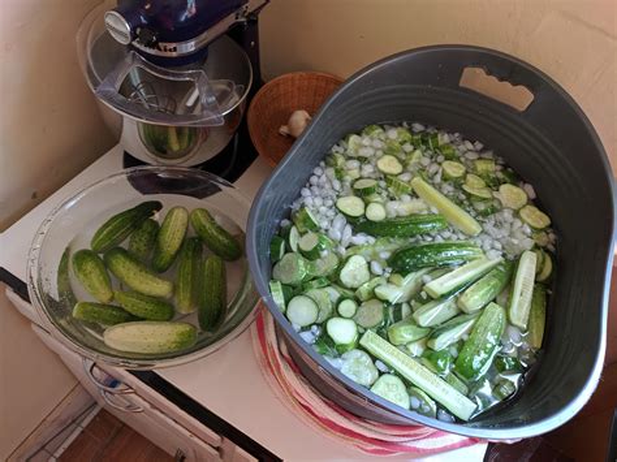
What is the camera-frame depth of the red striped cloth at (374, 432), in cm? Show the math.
Opposite edges: (259, 307), (481, 444)
True size parallel to the image plane ≈ 34.6 cm
Size in the image = sqrt((481 - 259)^2 + (444 - 307)^2) = 261 px
Focal length ≈ 560 px
Depth = focal length * true size / size in the image = 560 * 34.6 / 261 = 74.2 cm
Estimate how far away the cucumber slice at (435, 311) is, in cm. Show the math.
Opposite edges: (414, 321), (456, 300)
True size parallel to the image plane ≈ 6.4 cm
Size in the image = sqrt((456 - 414)^2 + (321 - 300)^2) = 47 px
Depth = focal length * true size / size in the image = 560 * 6.4 / 47 = 76.3 cm
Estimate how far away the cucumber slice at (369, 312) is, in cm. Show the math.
Opposite edges: (354, 316), (384, 316)
True size parallel to the image plane ≈ 4.2 cm
Size in the image = 384 - 354 = 30 px
Depth = focal length * true size / size in the image = 560 * 4.2 / 30 = 78.4 cm
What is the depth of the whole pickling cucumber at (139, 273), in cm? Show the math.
Opposite edges: (106, 253), (170, 297)
True size parallel to the image plane ≈ 11.7 cm
Size in the image = sqrt((170 - 106)^2 + (297 - 253)^2) = 78 px
Depth = focal length * true size / size in the image = 560 * 11.7 / 78 = 84.0 cm
